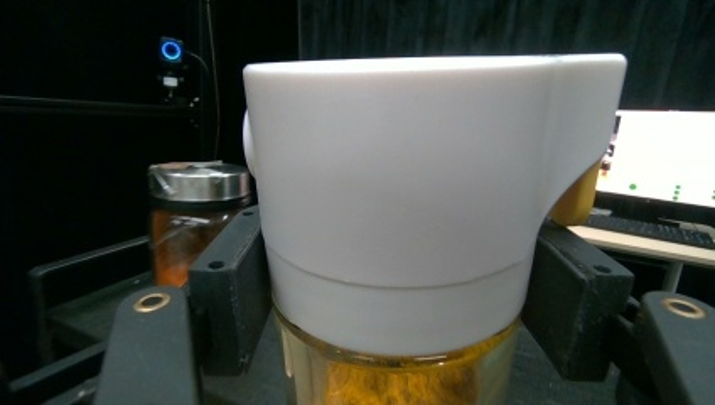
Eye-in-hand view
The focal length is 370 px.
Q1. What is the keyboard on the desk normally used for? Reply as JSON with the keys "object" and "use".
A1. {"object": "keyboard", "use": "typing text and commands into a computer"}

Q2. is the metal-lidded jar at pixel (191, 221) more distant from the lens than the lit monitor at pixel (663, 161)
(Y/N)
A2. N

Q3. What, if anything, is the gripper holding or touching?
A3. The gripper is holding a clear container with a white top and yellowish contents.

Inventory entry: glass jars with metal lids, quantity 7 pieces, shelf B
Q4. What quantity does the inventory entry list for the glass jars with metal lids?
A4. The entry lists 7 pieces.

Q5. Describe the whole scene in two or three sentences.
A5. A large white plastic top on a clear container with yellowish contents fills the middle of the view, with black gripper parts on either side. Behind it on the left is a clear jar with a shiny metal lid and orange-red contents, and further back a small device with a glowing blue ring. On the right, a bright screen and a dark keyboard sit on a light-coloured desk in front of a dark curtain.

